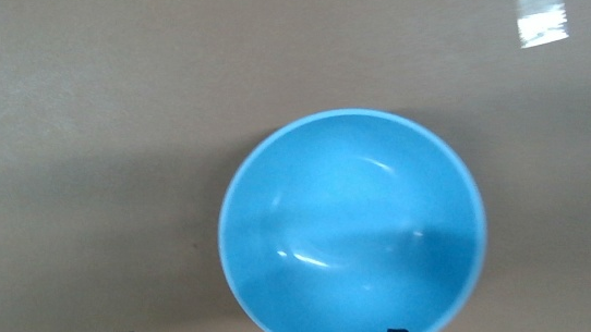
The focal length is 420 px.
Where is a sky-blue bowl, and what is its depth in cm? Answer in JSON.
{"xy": [353, 218], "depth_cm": 26.0}
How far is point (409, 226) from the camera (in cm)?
25.3
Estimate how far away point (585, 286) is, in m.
0.27
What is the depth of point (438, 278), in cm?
23.3
